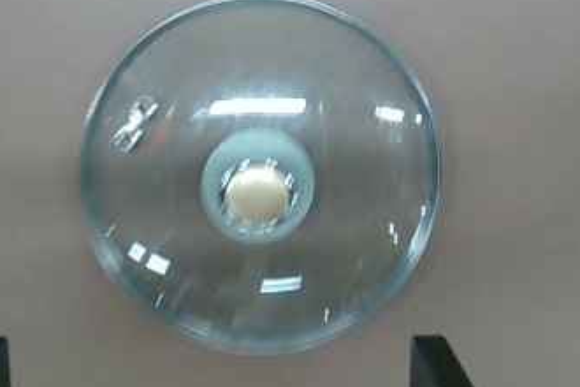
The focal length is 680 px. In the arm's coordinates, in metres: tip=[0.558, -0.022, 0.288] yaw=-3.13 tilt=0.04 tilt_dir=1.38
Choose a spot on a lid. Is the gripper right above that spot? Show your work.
Lid: pixel (264, 171)
Where the gripper would land: (243, 134)
Error right in the picture ≈ 0.013 m
Error up in the picture ≈ -0.019 m
Picture right, in the arm's axes = (cos(yaw), sin(yaw)) = (cos(-3.13), sin(-3.13)) = (-1.000, -0.012)
Picture up, in the arm's axes = (-sin(yaw), cos(yaw)) = (0.012, -1.000)
Move = error right · picture right + error up · picture up = 0.013 · (-1.000, -0.012) + (-0.019) · (0.012, -1.000) = (-0.013, 0.019) m
Target = tip + move = (0.558, -0.022) + (-0.013, 0.019) = (0.545, -0.003) m
Length of the move = √((-0.013)² + 0.019²) = 0.023 m
Lined up (within 0.02 m)? 0.023 ≥ 0.02, so no
